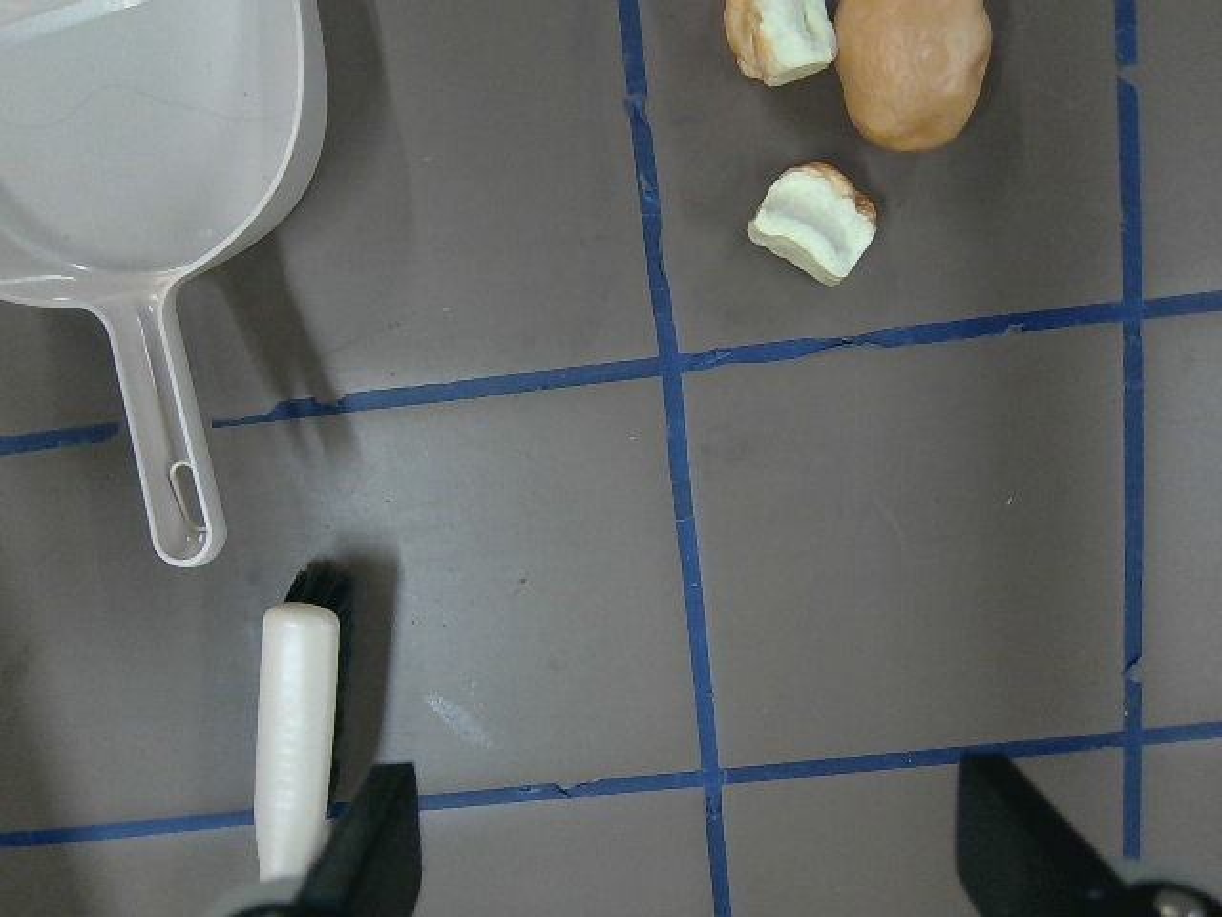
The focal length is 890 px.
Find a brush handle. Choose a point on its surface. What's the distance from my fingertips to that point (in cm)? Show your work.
Where the fingertips would meet: at (680, 778), depth ≈ 16.0 cm
Brush handle: at (298, 669), depth ≈ 44.4 cm
Ahead = object depth - fingertip depth = 44.4 - 16.0 = 28.4 cm
Right of the fingertips ≈ -17.0 cm
Down from the fingertips ≈ 4.8 cm
Straight-line distance = √(ahead² + right² + down²) = √(28.4² + (-17.0)² + 4.8²) = 33.4 cm
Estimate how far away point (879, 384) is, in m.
0.462
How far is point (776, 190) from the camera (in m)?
0.419
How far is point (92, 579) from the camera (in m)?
0.502
